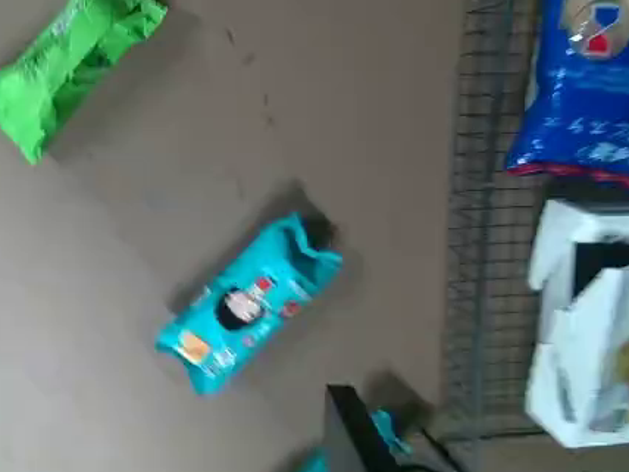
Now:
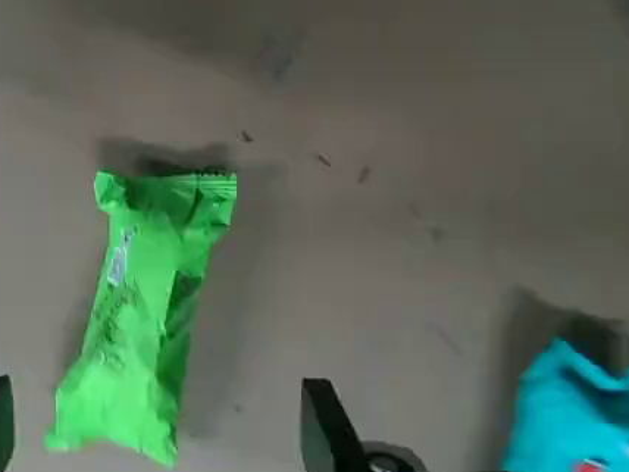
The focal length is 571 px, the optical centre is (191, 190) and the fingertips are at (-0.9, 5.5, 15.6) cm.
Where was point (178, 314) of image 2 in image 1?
[86, 74]
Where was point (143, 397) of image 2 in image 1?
[37, 108]
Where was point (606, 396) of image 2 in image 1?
[301, 255]
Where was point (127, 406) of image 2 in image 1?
[23, 109]
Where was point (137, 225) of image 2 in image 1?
[88, 2]
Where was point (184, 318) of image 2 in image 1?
[89, 79]
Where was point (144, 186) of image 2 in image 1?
out of view
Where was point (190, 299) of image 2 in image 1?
[98, 70]
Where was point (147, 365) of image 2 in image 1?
[50, 89]
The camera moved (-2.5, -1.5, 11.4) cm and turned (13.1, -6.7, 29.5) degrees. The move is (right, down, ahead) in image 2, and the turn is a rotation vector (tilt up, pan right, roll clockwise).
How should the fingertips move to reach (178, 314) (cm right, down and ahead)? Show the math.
Match in image 1: (86, 74)
Lens distortion: small
Without the rotation = (86, 74) rotated by (-13.1, 6.7, -29.5) degrees = (142, 250)
Disparity in y = 250 - 314 = -64 px
Pixels from centre = 250 - 190 = 60 px
Depth = (focal length * move down - pixels from centre * move ahead) / disparity = (571 * (-1.5) - 60 * 11.4) / (-64) = (-856.5 - 684) / (-64) = -1540.5 / (-64) = 24.1 cm
Right of the camera = (x - centre x) * depth / focal length = (178 - 191) * 24.1 / 571 = -0.5 cm
Down from the camera = (y - centre y) * depth / focal length = (314 - 190) * 24.1 / 571 = 5.2 cm
From the fingertips = (right, down, depth) - fingertips = (-0.5, 5.2, 24.1) - (-0.9, 5.5, 15.6) = (0.4, -0.3, 8.5) cm
Between the fingers? no
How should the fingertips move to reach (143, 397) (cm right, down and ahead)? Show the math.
Match in image 1: (37, 108)
Lens distortion: small
Without the rotation = (37, 108) rotated by (-13.1, 6.7, -29.5) degrees = (116, 302)
Disparity in y = 302 - 397 = -95 px
Pixels from centre = 302 - 190 = 112 px
Depth = (focal length * move down - pixels from centre * move ahead) / disparity = (571 * (-1.5) - 112 * 11.4) / (-95) = (-856.5 - 1276.8) / (-95) = -2133.3 / (-95) = 22.5 cm
Right of the camera = (x - centre x) * depth / focal length = (143 - 191) * 22.5 / 571 = -1.9 cm
Down from the camera = (y - centre y) * depth / focal length = (397 - 190) * 22.5 / 571 = 8.2 cm
From the fingertips = (right, down, depth) - fingertips = (-1.9, 8.2, 22.5) - (-0.9, 5.5, 15.6) = (-1.0, 2.7, 6.9) cm
Between the fingers? no
